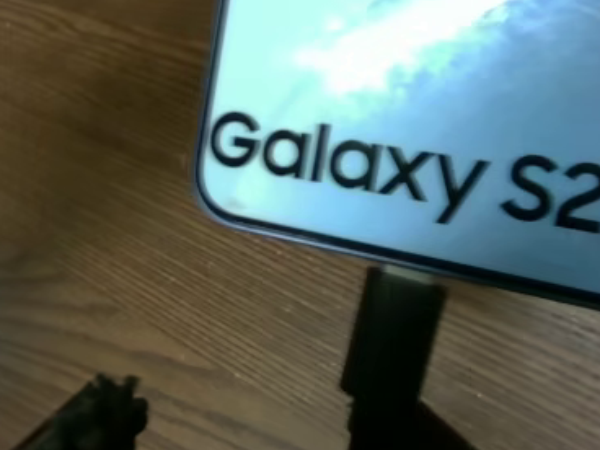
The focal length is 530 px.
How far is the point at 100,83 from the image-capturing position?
0.34m

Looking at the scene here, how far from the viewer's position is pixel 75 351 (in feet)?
0.98

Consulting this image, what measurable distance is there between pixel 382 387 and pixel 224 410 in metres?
0.20

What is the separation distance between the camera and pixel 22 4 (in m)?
0.39

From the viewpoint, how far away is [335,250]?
0.277 feet

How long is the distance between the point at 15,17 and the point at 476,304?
38.7cm

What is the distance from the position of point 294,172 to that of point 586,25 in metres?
0.04

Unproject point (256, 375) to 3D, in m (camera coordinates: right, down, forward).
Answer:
(-0.022, 0.074, 0.262)

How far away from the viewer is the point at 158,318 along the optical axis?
0.29m

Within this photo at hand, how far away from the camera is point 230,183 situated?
0.09m

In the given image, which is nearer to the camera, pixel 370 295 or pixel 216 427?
pixel 370 295

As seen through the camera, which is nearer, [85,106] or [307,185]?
[307,185]

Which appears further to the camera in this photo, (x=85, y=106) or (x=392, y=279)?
(x=85, y=106)

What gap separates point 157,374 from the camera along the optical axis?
0.28m

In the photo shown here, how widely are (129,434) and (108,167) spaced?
264 mm

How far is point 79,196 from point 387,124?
290mm

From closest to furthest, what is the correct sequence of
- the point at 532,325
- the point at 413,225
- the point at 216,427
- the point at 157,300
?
the point at 413,225, the point at 532,325, the point at 216,427, the point at 157,300

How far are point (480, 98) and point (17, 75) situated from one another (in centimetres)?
38.9

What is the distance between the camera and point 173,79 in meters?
0.32

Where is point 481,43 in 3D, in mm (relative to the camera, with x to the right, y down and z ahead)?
(25, -25, 75)

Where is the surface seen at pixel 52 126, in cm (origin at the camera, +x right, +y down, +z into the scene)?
(-16.9, -6.7, 34.7)

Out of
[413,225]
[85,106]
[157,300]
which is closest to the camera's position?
[413,225]

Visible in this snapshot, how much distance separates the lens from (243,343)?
0.882 feet
